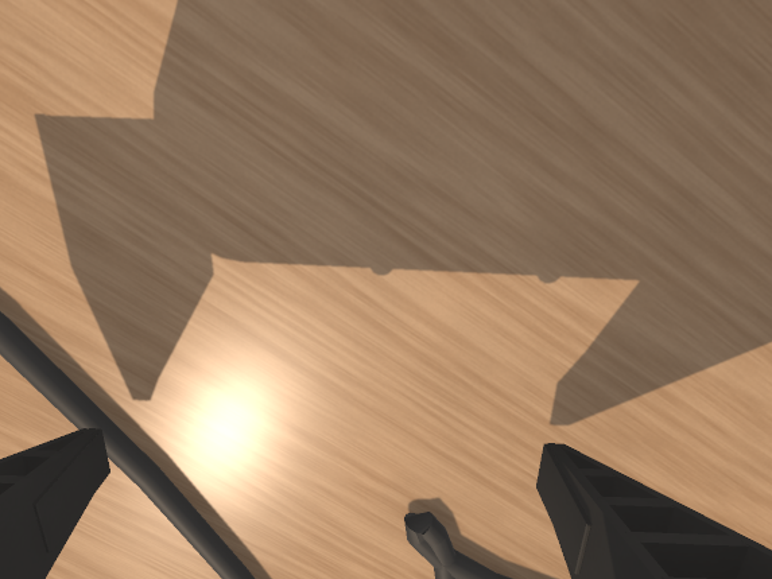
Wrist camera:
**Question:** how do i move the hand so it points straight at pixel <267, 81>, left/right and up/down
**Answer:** 0.4 in to the left, 3.1 in up

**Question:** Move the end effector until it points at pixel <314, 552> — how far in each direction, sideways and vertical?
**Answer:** 0.2 in to the left, 1.8 in down

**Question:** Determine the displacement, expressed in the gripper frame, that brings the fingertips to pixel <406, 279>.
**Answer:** 0.7 in to the right, 1.6 in up, 0.4 in forward

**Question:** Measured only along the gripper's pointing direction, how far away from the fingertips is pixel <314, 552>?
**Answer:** About 0.6 in

